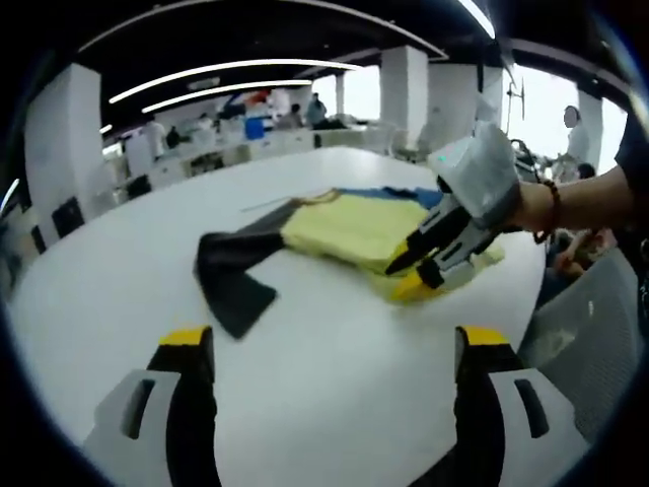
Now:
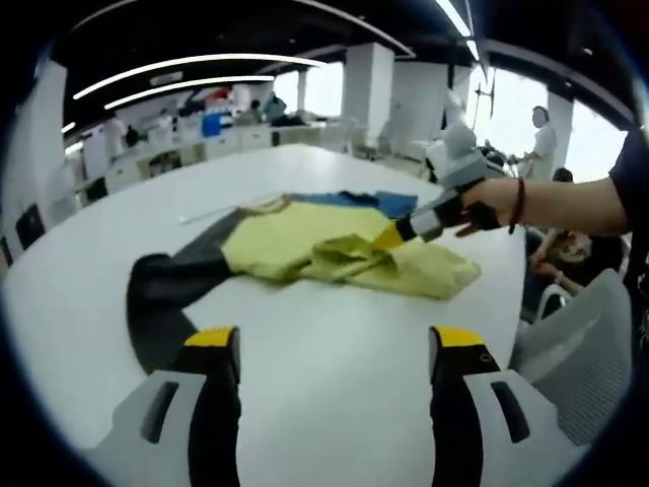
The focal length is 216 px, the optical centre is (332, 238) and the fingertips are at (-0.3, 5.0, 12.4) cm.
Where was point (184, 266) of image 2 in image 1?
[249, 242]
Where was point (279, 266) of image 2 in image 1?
[331, 247]
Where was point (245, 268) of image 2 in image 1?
[302, 247]
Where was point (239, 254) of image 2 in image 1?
[296, 235]
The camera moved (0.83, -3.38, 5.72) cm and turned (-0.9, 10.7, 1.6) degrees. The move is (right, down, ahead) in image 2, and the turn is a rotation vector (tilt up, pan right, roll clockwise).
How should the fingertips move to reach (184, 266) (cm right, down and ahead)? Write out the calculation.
Same point in image 1: (249, 242)
Lens distortion: too large to triangulate
Depth by eye ≈ 24.3 cm
Right of the camera ≈ -20.4 cm
Down from the camera ≈ 3.8 cm
From the fingertips = (right, down, depth) − fingertips = (-20.4, 3.8, 24.3) − (-0.3, 5.0, 12.4) = (-20.1, -1.2, 11.9) cm
Is that point where the fingertips would close? no
